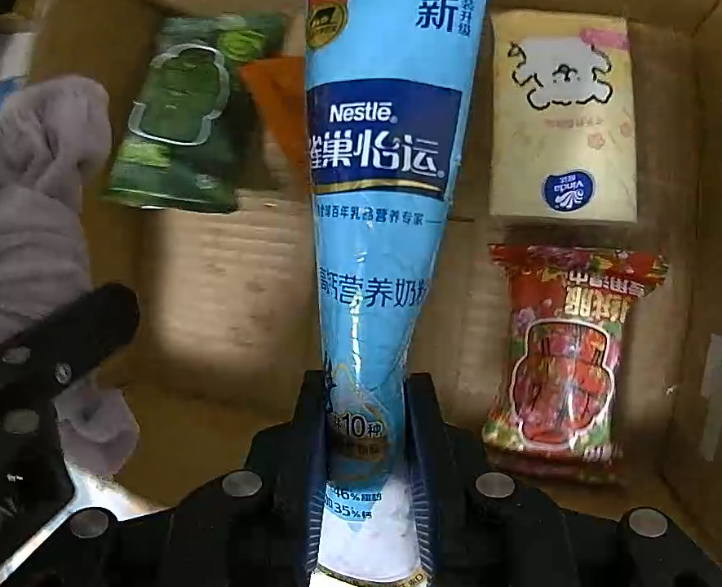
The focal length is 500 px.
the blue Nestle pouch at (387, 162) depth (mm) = 90
